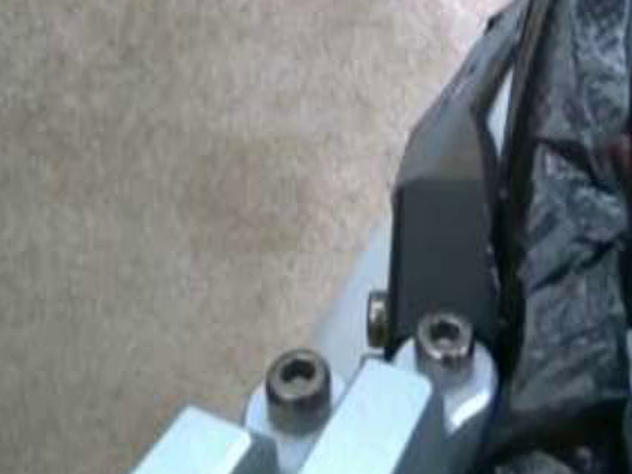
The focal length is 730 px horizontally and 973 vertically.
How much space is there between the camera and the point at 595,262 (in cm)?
9.7

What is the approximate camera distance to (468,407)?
0.300ft

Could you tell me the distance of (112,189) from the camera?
0.53 m

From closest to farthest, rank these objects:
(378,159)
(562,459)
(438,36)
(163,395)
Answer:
(562,459) < (163,395) < (378,159) < (438,36)

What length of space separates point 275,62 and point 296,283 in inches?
5.98

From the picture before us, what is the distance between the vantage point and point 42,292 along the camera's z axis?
488 millimetres

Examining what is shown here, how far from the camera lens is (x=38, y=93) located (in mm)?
534

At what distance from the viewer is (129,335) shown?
0.49 meters

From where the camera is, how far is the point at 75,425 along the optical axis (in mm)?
466

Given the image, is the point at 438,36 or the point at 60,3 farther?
the point at 438,36

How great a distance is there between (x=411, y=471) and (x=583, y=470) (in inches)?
0.95

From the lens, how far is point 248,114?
0.59m

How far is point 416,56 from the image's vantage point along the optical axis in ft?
2.23

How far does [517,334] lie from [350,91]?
545mm

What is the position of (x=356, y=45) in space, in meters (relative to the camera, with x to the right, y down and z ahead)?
(0.039, -0.131, 0.657)

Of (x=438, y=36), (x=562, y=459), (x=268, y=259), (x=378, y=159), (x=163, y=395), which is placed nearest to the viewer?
(x=562, y=459)

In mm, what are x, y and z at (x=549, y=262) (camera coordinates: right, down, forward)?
(33, 3, 98)

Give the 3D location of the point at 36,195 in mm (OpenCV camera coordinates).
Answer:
(-177, -22, 508)

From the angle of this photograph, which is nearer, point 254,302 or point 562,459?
point 562,459

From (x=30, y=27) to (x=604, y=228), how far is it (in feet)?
1.72

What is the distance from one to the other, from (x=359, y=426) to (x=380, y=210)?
0.52 meters

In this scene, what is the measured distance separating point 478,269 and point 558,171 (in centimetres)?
1.6

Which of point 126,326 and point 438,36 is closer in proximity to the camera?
point 126,326
